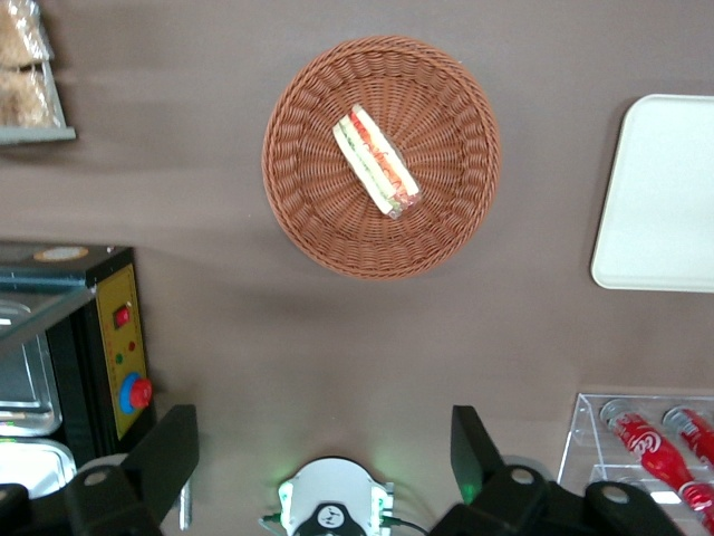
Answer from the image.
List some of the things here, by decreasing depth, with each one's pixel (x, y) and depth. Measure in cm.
1. clear plastic bin: [591, 453]; 74.4 cm
2. white tray: [656, 232]; 61.7 cm
3. silver metal tray: [44, 467]; 61.3 cm
4. red soda bottle: [655, 452]; 60.3 cm
5. silver metal tray: [29, 403]; 58.8 cm
6. brown wicker basket: [442, 122]; 55.6 cm
7. black yellow toaster oven: [76, 386]; 54.8 cm
8. packaged bread: [26, 101]; 51.0 cm
9. wrapped sandwich: [377, 164]; 49.2 cm

